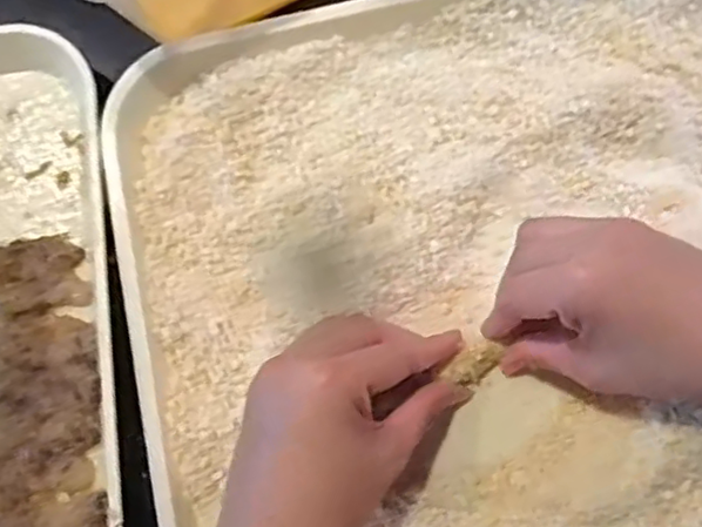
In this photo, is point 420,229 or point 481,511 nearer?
point 481,511

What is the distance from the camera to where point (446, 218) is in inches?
13.34

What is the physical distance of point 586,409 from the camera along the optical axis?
30.8 centimetres

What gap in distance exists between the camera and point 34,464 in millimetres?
346

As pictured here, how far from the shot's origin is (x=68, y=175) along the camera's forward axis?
397mm

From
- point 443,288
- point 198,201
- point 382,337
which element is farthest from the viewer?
point 198,201

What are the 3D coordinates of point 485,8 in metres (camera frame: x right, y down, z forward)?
(0.072, -0.130, 0.374)

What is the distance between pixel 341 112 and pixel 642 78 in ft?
0.502

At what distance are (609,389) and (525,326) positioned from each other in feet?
0.146

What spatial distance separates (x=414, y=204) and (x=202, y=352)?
0.415 ft

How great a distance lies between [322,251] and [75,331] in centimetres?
12.8

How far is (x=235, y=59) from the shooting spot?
0.391 metres

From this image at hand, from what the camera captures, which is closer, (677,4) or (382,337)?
(382,337)

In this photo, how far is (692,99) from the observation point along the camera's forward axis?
1.111 feet

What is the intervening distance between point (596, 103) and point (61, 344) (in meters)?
0.288

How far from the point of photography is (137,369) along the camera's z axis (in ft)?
1.120

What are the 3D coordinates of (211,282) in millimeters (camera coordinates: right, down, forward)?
(-66, 11, 359)

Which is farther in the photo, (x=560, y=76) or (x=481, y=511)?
(x=560, y=76)

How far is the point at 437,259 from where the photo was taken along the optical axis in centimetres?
33.6

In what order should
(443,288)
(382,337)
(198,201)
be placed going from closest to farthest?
1. (382,337)
2. (443,288)
3. (198,201)

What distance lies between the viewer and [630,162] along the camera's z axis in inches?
13.60

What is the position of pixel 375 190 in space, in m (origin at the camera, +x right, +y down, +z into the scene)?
(0.015, -0.035, 0.357)

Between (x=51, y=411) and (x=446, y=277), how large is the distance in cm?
20.2
